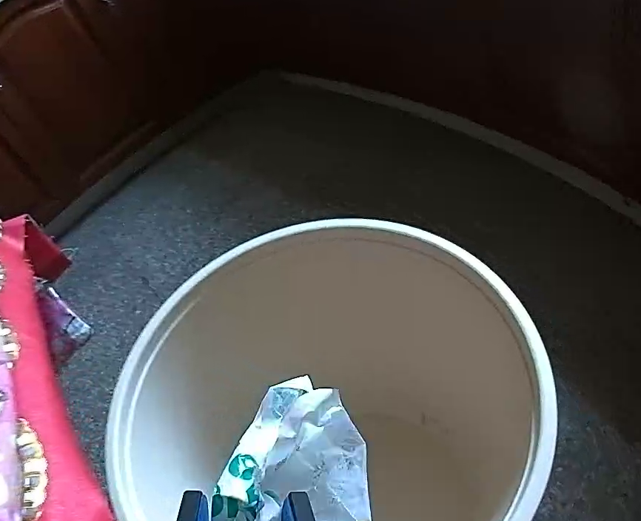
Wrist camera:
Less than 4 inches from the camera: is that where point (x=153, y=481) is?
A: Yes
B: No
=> B
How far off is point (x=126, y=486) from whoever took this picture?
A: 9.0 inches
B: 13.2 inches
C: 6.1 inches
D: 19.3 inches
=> A
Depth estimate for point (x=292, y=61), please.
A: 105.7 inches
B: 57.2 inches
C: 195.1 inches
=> B
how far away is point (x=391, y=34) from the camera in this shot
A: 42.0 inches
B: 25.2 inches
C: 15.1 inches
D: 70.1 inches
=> A
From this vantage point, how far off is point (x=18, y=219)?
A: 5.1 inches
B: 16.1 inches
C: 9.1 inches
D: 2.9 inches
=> B
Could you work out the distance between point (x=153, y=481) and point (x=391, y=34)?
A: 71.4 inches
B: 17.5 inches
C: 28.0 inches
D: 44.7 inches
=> D
